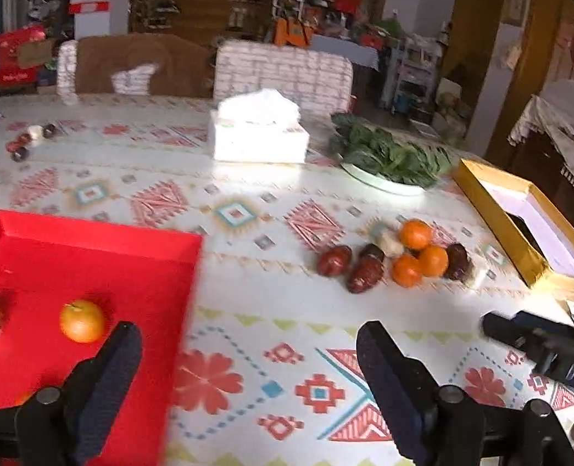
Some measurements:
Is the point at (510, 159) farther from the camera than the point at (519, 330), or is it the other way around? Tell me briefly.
The point at (510, 159).
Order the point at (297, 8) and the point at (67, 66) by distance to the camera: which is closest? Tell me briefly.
The nearer one is the point at (67, 66).
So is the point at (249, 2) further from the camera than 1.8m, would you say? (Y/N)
Y
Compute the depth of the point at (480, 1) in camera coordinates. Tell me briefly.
I'd estimate 2.59m.
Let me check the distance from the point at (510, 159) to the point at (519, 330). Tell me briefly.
roughly 2.77m
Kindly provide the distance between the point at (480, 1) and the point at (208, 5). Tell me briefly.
It comes to 3.07m.
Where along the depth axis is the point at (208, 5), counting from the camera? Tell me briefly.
Close to 3.13m.
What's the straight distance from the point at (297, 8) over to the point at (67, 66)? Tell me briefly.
The distance is about 2.31m.
